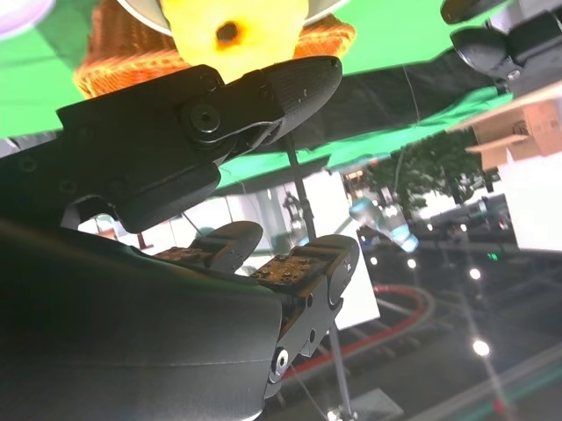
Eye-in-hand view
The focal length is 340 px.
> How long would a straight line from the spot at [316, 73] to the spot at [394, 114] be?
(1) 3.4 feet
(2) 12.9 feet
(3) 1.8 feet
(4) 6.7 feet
1
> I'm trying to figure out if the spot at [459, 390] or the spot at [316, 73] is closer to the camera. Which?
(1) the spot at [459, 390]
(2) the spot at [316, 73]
2
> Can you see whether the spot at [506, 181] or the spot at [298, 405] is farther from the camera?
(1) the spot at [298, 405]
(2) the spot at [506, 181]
1
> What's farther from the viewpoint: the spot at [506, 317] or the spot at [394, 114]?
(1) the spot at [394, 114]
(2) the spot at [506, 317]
2
